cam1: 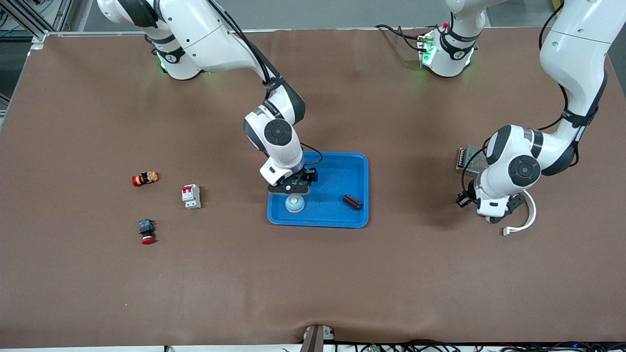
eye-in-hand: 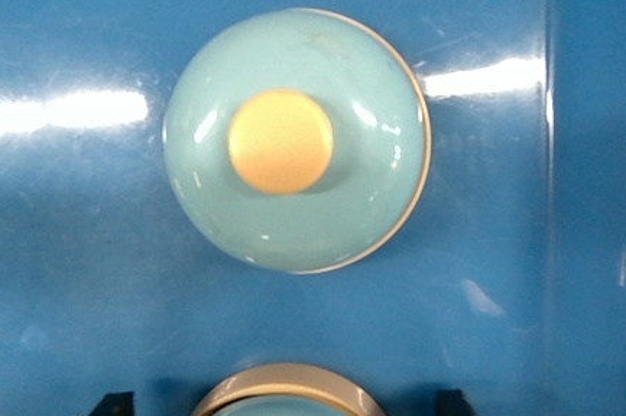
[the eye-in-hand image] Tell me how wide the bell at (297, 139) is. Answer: about 5.8 cm
